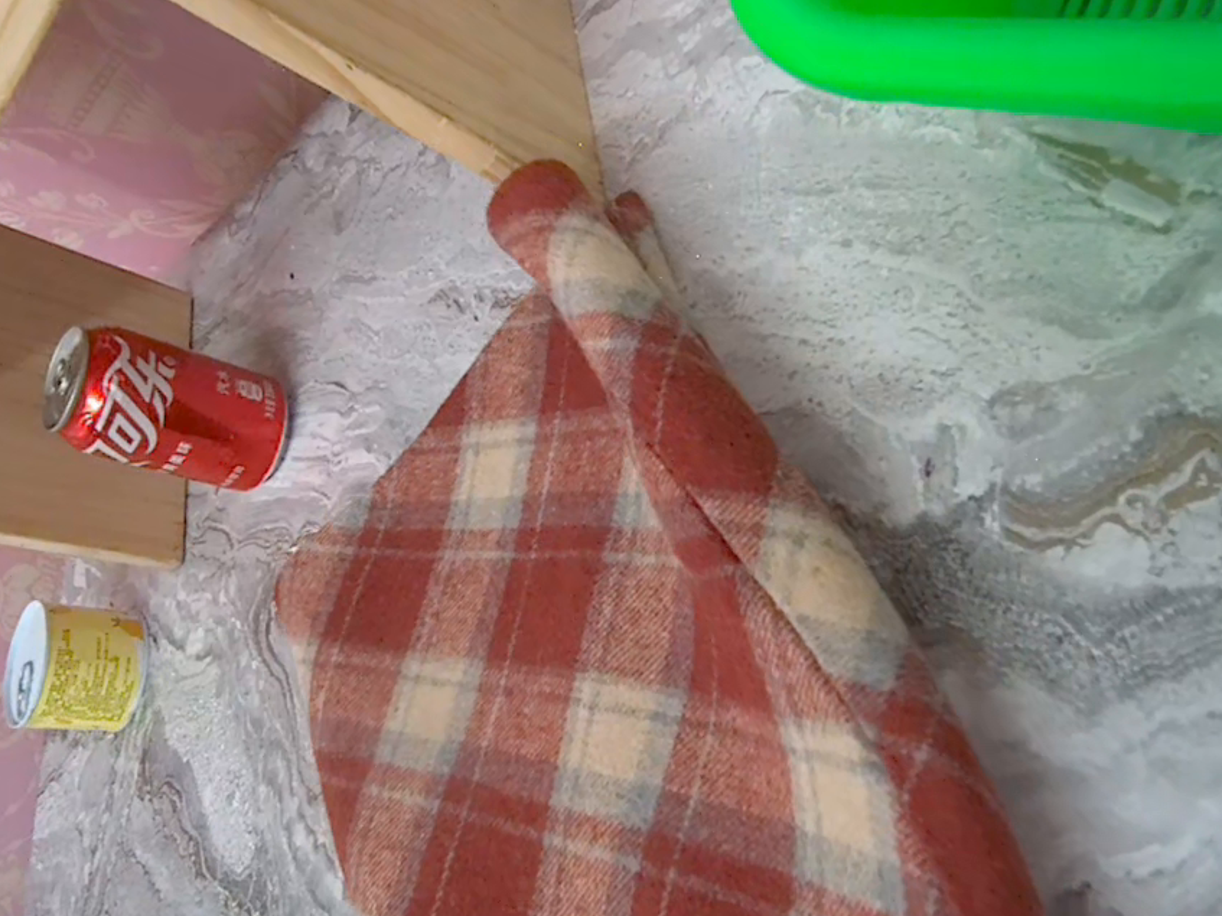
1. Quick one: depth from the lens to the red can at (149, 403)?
It's roughly 50.2 centimeters from the lens.
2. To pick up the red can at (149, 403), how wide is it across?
About 6.1 centimeters.
